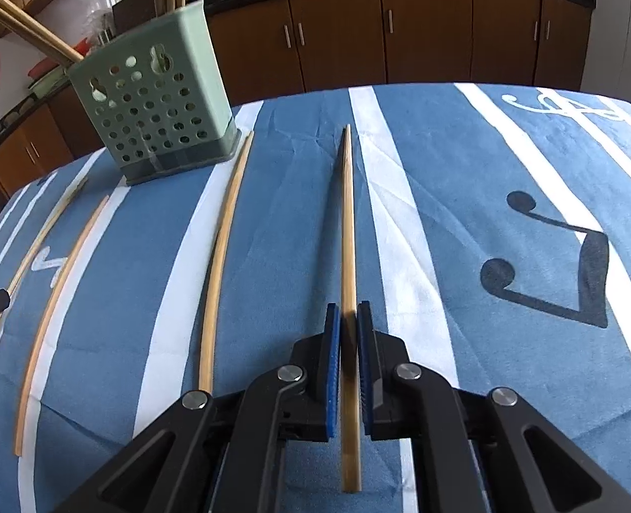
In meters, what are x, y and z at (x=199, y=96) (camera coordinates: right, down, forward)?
(-0.097, -0.125, 0.213)

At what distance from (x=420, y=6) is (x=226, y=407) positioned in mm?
1431

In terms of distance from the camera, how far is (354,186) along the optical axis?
209 millimetres

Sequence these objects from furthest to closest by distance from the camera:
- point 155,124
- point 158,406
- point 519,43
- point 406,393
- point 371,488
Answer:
point 519,43
point 155,124
point 158,406
point 371,488
point 406,393

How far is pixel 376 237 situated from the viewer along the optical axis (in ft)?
0.580

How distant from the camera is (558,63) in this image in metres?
0.974

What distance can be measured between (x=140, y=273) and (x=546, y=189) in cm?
29.8

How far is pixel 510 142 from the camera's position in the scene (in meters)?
0.218

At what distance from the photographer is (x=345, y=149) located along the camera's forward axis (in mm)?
232

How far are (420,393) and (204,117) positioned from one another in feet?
0.820

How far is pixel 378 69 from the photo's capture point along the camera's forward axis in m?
1.174

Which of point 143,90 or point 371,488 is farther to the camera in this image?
point 143,90

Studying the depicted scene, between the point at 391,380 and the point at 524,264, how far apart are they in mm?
119

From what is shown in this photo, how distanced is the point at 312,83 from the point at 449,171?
126.2 centimetres

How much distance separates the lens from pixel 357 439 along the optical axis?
0.099 metres

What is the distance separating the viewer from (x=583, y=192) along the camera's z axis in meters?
0.166

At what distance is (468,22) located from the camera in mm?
936

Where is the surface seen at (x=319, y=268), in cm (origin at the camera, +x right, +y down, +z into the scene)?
(0.2, 0.6, 17.0)

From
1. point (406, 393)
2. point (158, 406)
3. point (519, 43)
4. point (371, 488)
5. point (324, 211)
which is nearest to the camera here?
point (406, 393)

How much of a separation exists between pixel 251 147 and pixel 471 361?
0.809 feet

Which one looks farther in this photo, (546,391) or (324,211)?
(324,211)

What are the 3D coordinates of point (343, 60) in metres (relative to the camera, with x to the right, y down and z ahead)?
(0.102, -0.846, 1.145)

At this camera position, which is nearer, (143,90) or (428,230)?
(428,230)
